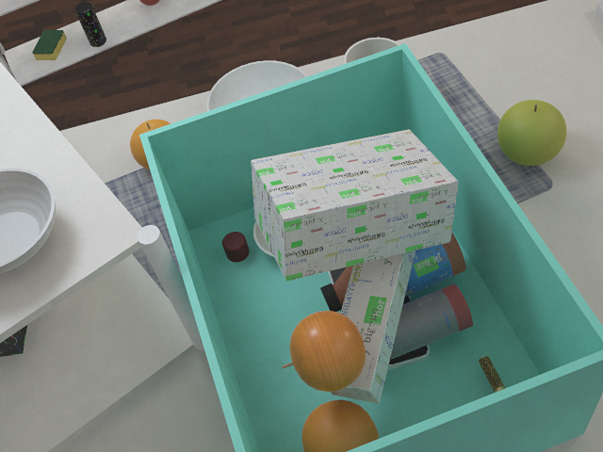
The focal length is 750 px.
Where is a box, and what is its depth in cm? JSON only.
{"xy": [352, 202], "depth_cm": 63.7}
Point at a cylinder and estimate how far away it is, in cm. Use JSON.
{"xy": [236, 247], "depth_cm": 85.5}
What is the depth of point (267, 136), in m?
0.83
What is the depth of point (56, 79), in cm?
225.6
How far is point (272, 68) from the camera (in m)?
1.03
